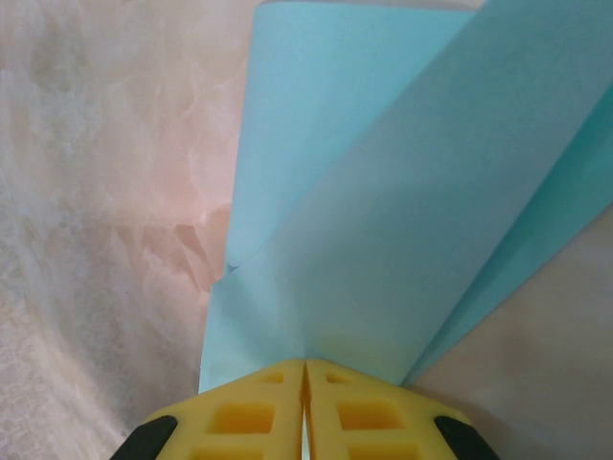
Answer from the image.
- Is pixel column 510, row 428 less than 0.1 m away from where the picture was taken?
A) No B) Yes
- B)
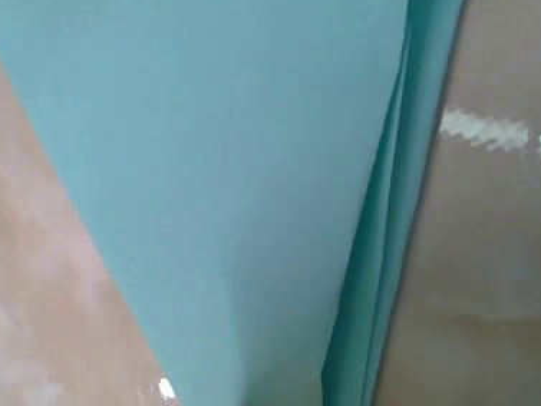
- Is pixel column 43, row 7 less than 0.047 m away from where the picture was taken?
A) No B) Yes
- A)
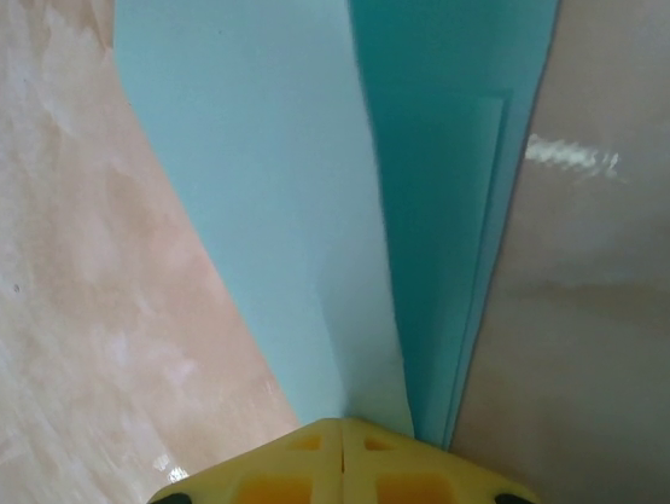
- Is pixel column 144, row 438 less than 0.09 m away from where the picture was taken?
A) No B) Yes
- A)
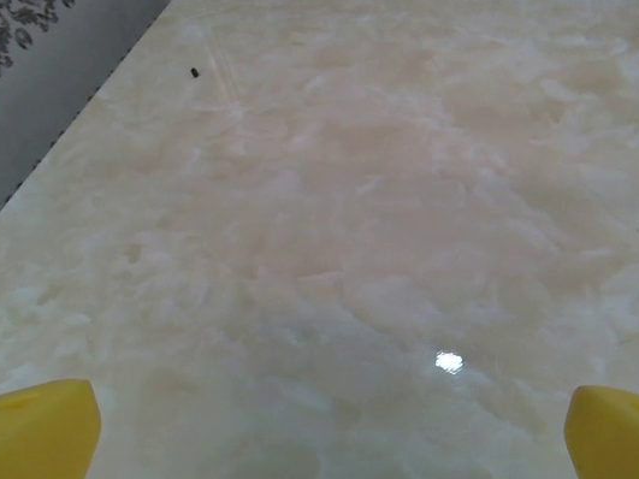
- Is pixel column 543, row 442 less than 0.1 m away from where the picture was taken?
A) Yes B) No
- B)
